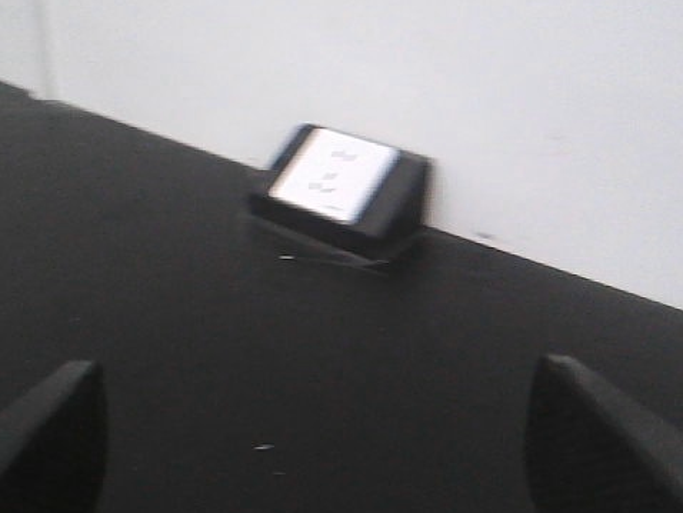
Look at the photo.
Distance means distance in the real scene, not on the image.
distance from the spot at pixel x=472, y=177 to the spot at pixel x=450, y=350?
17.9 centimeters
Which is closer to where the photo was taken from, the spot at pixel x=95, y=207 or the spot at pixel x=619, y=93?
the spot at pixel x=619, y=93
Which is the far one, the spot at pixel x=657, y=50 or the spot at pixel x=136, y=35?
the spot at pixel x=136, y=35
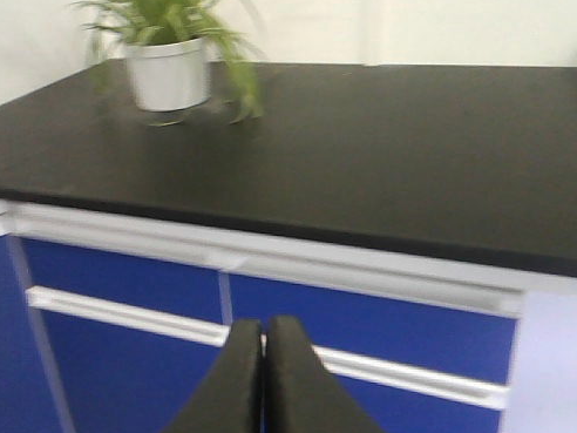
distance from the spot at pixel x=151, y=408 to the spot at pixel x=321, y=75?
75.7 centimeters
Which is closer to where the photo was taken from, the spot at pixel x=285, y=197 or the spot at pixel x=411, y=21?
the spot at pixel x=285, y=197
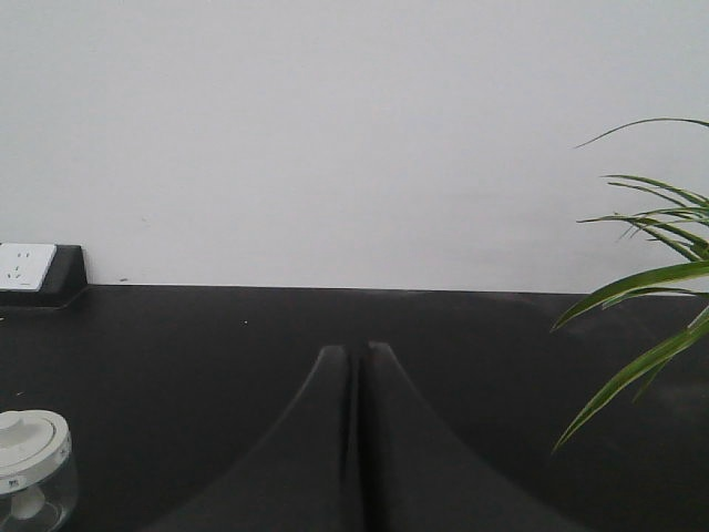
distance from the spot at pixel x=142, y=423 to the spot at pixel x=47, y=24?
60.0 centimeters
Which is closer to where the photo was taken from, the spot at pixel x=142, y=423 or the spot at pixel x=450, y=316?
the spot at pixel x=142, y=423
